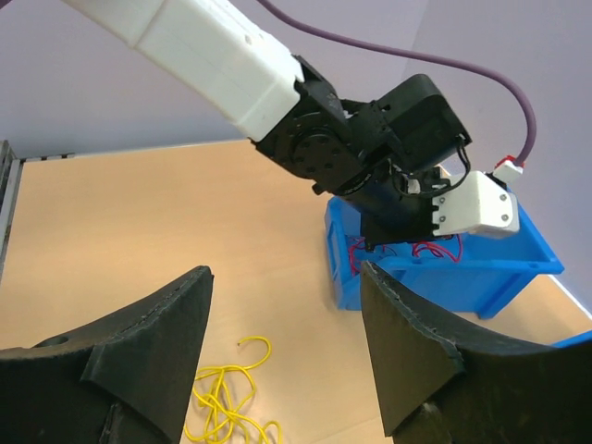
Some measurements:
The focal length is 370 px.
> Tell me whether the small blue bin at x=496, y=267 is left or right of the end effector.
right
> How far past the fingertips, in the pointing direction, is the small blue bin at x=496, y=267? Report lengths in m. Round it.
about 0.12 m
